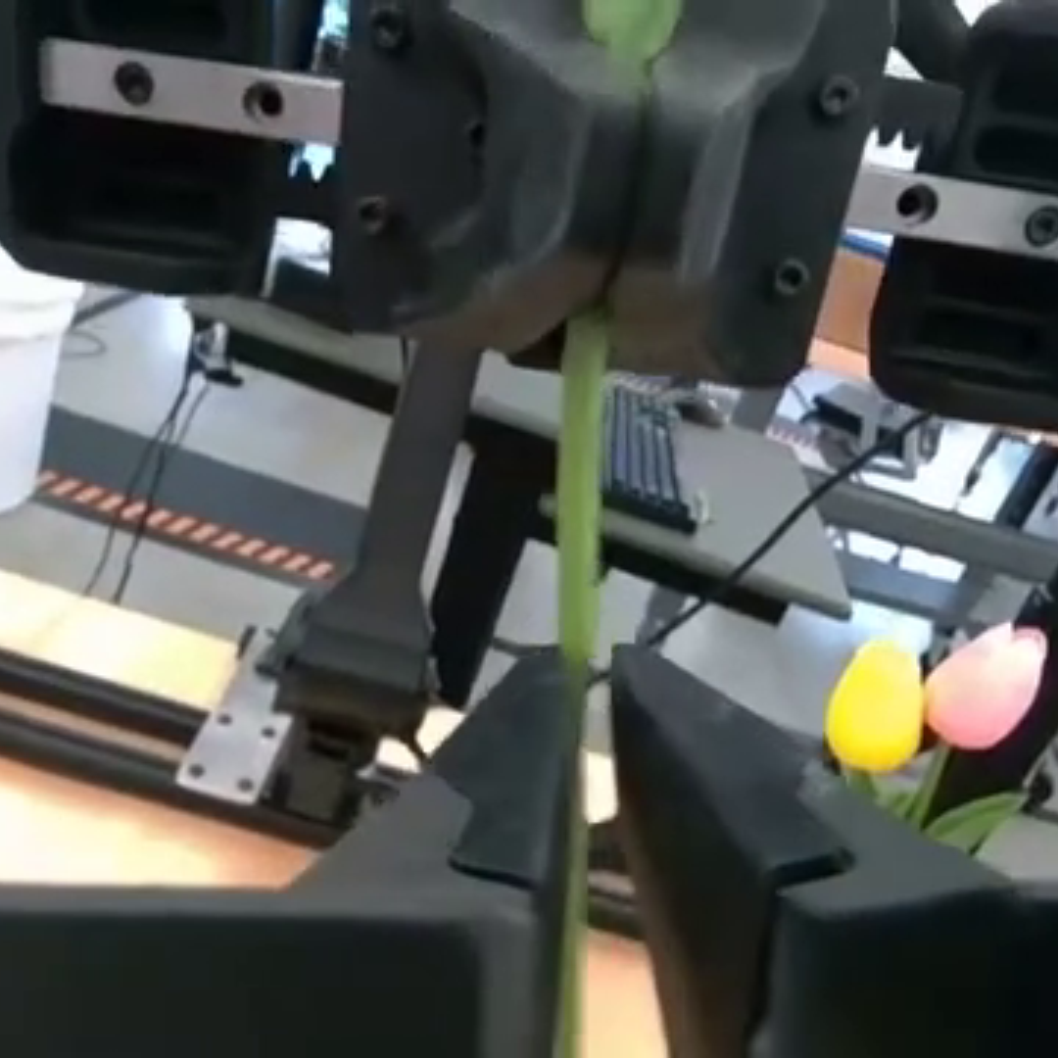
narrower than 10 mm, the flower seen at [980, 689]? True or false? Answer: false
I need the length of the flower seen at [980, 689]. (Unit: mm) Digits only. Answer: 50
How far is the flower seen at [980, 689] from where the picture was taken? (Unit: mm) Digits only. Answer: 326
